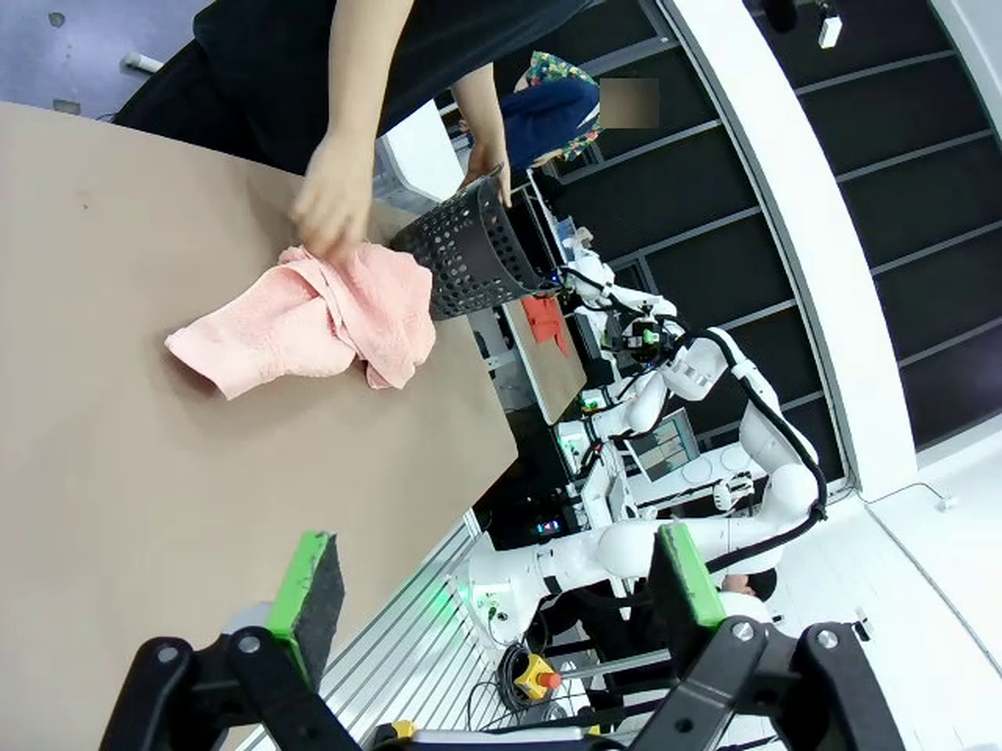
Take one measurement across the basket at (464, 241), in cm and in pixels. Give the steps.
Physical size: about 20.6 cm
Opposite edges: (440, 205), (486, 308)
Size in pixels = sqrt((486 - 440)^2 + (308 - 205)^2) = 113 px
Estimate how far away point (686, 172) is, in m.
4.49
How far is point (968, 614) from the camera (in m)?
2.22
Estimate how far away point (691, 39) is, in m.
4.09
